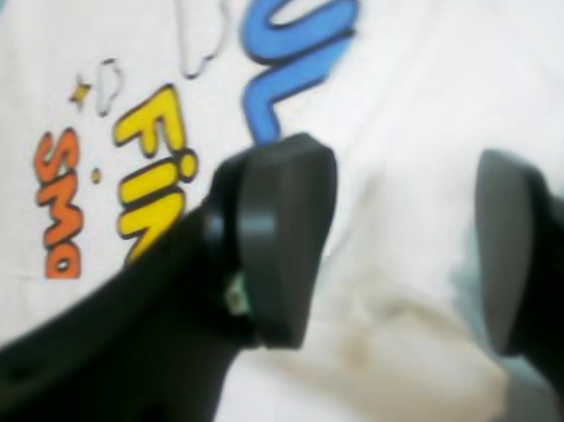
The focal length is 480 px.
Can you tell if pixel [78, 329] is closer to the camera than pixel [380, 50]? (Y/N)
Y.
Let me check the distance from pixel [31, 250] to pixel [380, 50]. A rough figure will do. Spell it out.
Thirty-three centimetres.
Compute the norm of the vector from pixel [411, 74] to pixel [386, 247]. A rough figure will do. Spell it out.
Seven centimetres.
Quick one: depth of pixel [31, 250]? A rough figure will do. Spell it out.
Forty-one centimetres.
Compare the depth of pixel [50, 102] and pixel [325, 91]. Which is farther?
Pixel [50, 102].
